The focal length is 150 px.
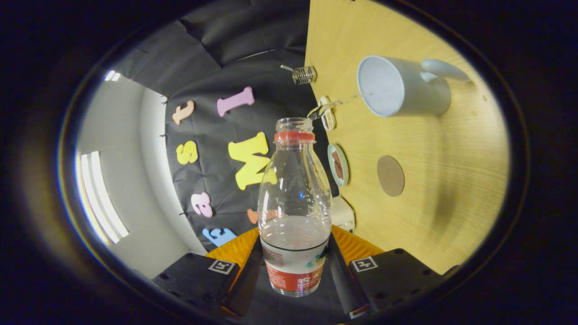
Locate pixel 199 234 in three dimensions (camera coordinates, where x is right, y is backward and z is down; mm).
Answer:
(-884, -1062, 728)

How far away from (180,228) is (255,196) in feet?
3.696

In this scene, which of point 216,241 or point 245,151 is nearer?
point 245,151

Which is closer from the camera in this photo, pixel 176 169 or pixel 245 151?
pixel 245 151

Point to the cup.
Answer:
(397, 88)

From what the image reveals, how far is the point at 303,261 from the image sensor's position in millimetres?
90

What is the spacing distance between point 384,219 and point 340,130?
388 millimetres

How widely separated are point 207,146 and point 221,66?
2.429ft

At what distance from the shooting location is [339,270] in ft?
0.218

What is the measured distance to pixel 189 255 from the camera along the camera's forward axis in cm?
6.1

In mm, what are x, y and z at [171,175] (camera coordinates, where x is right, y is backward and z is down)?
(-1107, -1018, 75)

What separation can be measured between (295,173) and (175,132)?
137.9cm

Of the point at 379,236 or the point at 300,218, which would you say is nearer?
the point at 300,218

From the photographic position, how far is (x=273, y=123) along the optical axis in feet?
2.690

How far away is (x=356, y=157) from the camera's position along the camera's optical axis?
445 mm

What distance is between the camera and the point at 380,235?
1.052ft

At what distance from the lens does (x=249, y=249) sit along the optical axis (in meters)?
0.090

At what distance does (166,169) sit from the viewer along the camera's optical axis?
1031 millimetres
